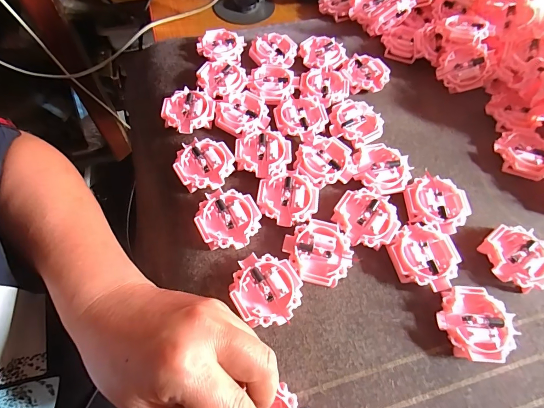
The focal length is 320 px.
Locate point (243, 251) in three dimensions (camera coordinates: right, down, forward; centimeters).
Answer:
(-2.5, 4.0, 26.8)

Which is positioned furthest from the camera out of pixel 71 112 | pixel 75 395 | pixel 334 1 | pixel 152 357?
pixel 71 112

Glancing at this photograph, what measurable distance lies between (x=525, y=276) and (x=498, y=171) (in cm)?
11.2

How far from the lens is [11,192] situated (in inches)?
9.63

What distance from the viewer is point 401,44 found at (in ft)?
1.301

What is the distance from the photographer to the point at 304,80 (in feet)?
1.159

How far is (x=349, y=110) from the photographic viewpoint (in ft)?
1.097

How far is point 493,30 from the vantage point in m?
0.366

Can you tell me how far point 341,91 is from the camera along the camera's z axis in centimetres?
34.7

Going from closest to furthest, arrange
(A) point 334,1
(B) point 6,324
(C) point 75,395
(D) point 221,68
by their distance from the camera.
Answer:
(B) point 6,324 < (C) point 75,395 < (D) point 221,68 < (A) point 334,1

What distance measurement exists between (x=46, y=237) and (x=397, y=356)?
27.6 centimetres

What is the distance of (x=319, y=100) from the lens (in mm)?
342

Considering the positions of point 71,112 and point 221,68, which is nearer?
point 221,68

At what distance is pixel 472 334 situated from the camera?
0.242m

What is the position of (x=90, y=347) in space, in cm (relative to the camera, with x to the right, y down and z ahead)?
(-10.8, 8.5, 18.4)

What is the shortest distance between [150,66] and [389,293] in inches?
13.89

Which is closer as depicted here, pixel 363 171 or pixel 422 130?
pixel 363 171

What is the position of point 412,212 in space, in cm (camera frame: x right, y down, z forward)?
(12.2, 0.7, 28.9)

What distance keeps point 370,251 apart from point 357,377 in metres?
0.098

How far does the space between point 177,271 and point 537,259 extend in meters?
0.294

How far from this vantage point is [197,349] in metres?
0.167

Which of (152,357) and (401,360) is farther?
(401,360)

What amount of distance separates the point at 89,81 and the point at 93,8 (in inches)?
5.13
